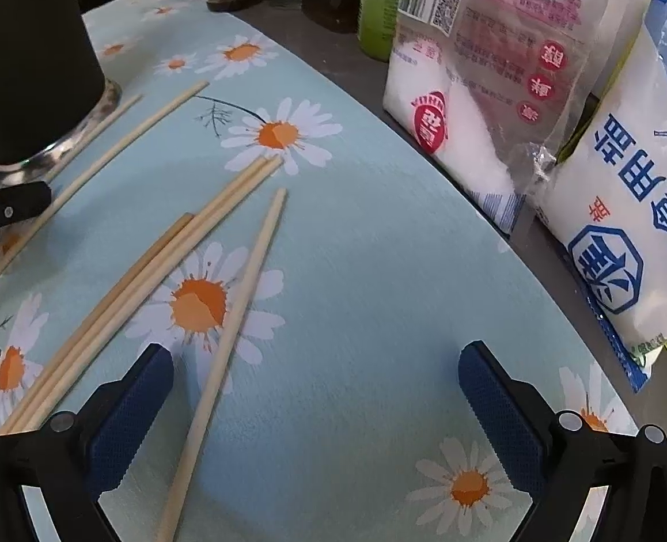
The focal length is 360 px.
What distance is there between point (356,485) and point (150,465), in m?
0.068 meters

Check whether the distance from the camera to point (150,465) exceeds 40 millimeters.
yes

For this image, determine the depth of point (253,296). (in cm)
12.7 centimeters

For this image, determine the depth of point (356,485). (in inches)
3.8 inches

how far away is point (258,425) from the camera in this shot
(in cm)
10.5 centimeters

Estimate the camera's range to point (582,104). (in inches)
3.7 inches

